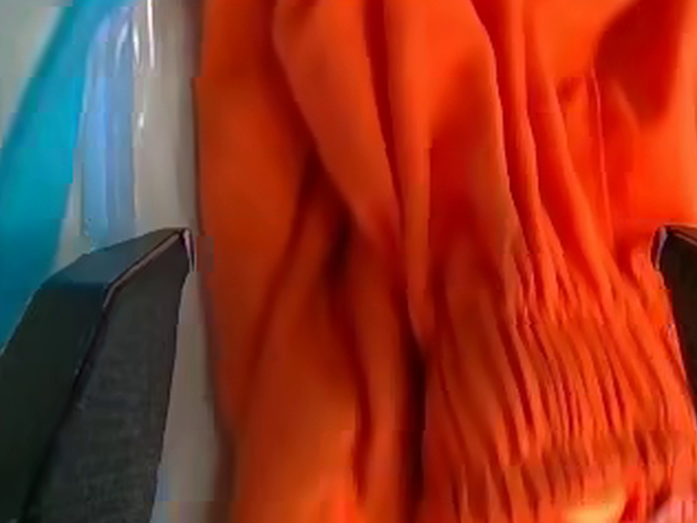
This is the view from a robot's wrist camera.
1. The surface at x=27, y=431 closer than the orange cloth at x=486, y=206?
Yes.
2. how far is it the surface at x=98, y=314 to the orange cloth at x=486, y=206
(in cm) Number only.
5.9
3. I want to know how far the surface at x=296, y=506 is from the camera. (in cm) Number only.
11.1
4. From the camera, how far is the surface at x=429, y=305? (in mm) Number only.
117
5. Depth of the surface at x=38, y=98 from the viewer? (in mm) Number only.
103
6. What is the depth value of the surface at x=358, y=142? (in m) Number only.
0.113
